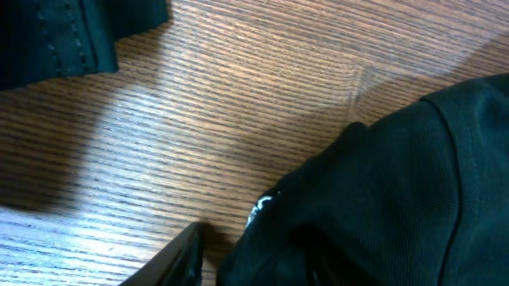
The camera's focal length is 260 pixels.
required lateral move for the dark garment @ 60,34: left
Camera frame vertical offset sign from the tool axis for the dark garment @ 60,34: up
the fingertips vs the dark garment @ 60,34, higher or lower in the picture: lower
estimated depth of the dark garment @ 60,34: 0.06 metres
